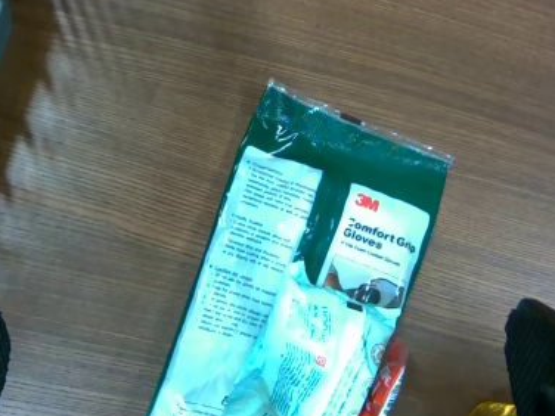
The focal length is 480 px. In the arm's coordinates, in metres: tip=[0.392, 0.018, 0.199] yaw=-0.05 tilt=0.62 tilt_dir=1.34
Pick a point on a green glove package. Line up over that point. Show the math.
Green glove package: at (334, 191)
Going straight down, the gripper lands at: (216, 264)
Offset right in the image ~ 0.073 m
Offset up in the image ~ 0.046 m
Image right, in the arm's axes = (cos(yaw), sin(yaw)) = (cos(-0.05), sin(-0.05)) = (0.999, -0.050)
Image up, in the arm's axes = (-sin(yaw), cos(yaw)) = (0.050, 0.999)
Move = offset right * image right + offset up * image up = 0.073 * (0.999, -0.050) + 0.046 * (0.050, 0.999) = (0.075, 0.042) m
New position = tip + move = (0.392, 0.018) + (0.075, 0.042) = (0.467, 0.060) m
Length of the move = sqrt(0.075**2 + 0.042**2) = 0.086 m
Lined up already (within 0.02 m)? 0.086 >= 0.02, so no
